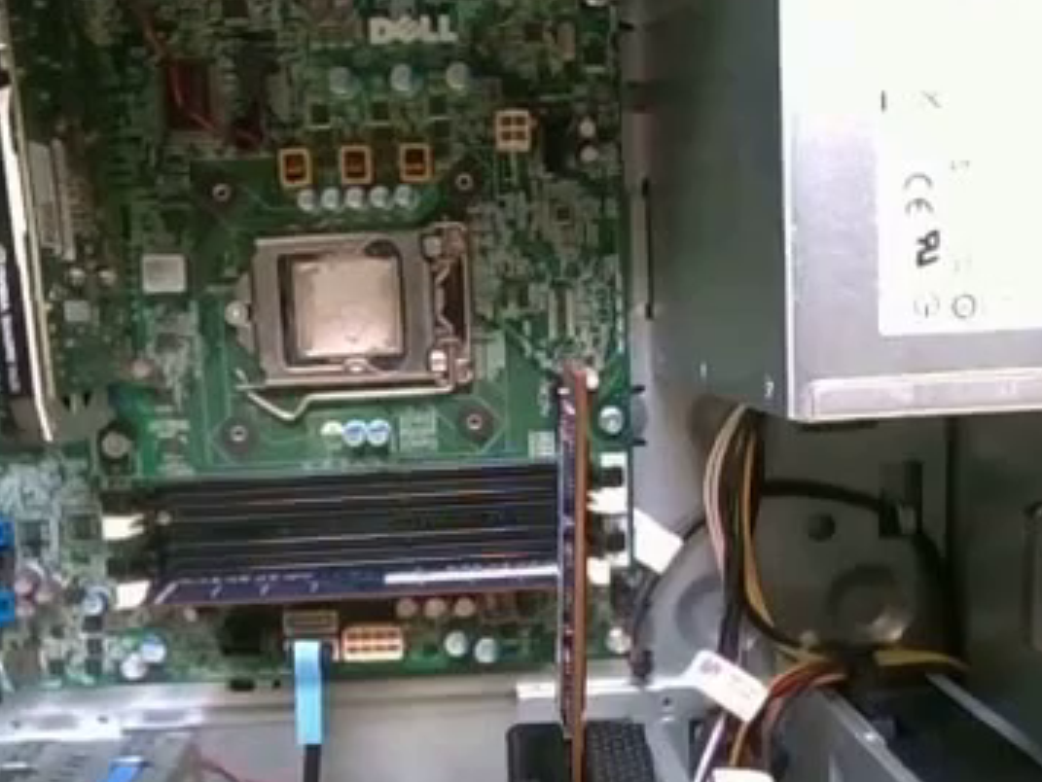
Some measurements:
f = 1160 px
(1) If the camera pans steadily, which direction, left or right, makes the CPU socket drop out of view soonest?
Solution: right
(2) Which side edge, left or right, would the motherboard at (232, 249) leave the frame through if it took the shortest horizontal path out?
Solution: left
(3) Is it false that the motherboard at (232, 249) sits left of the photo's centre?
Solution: no
